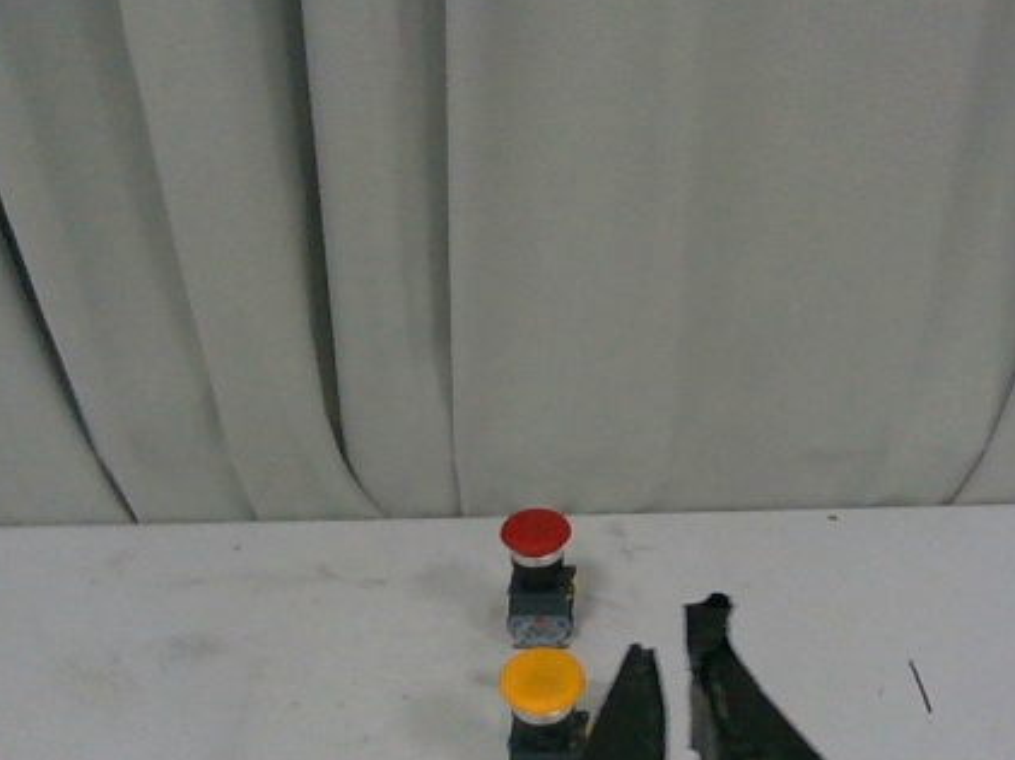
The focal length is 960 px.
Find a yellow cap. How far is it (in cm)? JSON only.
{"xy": [543, 676], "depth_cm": 42.3}
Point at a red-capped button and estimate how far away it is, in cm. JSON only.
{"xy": [538, 532], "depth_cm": 51.8}
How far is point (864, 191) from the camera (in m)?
0.51
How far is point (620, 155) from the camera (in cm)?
50.2
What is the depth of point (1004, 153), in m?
0.50
